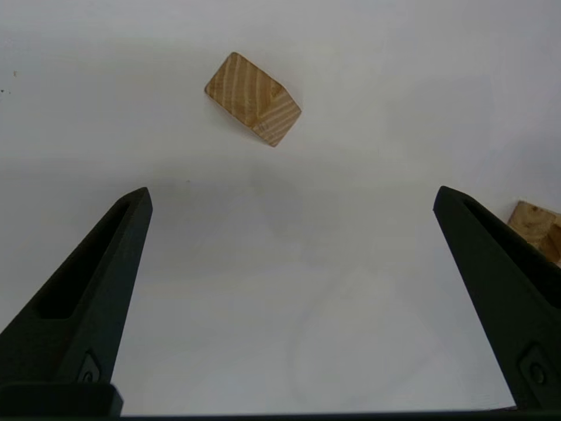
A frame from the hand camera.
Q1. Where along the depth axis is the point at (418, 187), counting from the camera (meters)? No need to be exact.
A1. 0.25 meters

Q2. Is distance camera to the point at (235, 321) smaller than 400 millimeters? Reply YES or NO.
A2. YES

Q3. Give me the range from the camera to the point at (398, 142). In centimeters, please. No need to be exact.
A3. 23 centimeters

